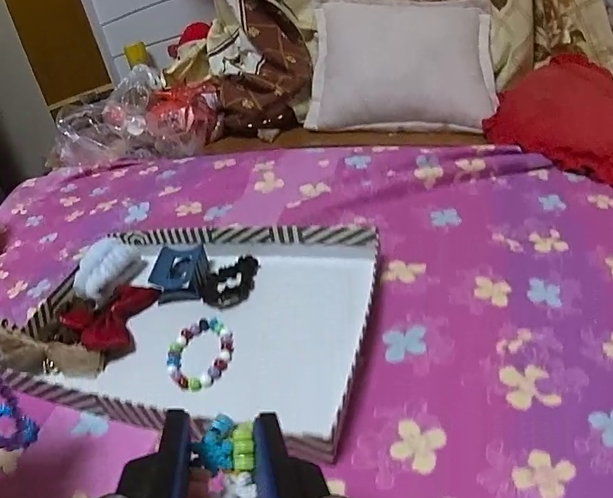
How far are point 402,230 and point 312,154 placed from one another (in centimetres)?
25.5

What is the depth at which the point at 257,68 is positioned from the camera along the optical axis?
92.6 cm

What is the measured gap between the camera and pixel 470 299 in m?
0.36

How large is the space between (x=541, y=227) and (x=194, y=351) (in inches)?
15.60

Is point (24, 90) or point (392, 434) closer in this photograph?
point (392, 434)

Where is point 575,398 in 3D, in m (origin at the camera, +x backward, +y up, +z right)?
(-0.259, -0.097, 0.206)

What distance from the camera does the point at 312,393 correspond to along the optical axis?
0.986 ft

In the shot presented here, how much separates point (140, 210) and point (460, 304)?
474mm

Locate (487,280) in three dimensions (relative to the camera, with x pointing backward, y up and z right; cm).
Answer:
(-38.0, -2.3, 17.2)

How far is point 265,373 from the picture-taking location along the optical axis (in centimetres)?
32.3

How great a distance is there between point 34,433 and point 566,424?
1.384 ft

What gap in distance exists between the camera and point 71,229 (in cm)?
62.7

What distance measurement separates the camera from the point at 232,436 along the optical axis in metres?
0.11

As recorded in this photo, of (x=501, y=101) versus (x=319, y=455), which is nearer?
(x=319, y=455)

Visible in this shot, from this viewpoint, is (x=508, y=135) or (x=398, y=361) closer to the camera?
(x=398, y=361)

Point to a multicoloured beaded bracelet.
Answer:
[232, 487]

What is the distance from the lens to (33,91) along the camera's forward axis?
1.34m

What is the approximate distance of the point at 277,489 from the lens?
0.266 ft
